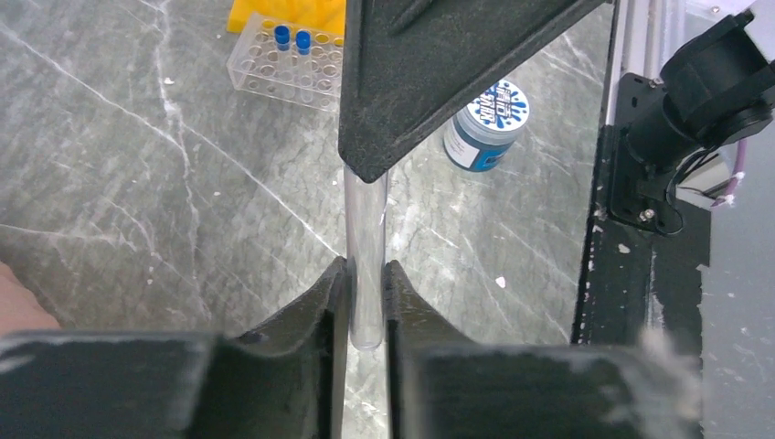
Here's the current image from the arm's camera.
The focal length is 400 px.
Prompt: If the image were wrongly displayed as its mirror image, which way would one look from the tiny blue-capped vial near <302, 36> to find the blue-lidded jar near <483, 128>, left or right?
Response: left

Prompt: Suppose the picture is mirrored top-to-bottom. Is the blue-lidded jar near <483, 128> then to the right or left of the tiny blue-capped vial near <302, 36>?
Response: right

